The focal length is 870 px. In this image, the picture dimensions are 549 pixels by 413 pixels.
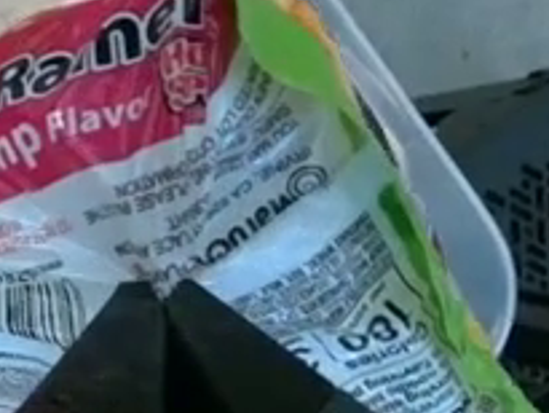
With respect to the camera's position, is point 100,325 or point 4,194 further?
point 4,194

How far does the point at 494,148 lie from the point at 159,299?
526 mm

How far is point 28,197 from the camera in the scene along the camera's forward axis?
0.110m

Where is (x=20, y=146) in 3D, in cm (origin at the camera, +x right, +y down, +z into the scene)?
(-3.3, -0.8, 10.9)

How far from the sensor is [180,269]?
114 mm

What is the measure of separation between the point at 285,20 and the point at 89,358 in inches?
1.80

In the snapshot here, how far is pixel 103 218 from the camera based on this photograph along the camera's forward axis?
110 mm

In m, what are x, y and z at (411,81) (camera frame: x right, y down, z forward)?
(0.169, -0.164, 1.202)

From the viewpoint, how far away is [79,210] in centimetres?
11.0

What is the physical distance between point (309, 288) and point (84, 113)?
0.123 ft

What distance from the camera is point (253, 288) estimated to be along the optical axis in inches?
4.60

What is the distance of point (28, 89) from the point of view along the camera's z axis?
0.358 feet

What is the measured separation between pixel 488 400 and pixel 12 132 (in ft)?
0.261

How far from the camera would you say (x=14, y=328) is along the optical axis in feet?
0.390

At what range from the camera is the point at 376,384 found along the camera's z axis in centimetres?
13.1

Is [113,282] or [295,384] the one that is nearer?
[295,384]
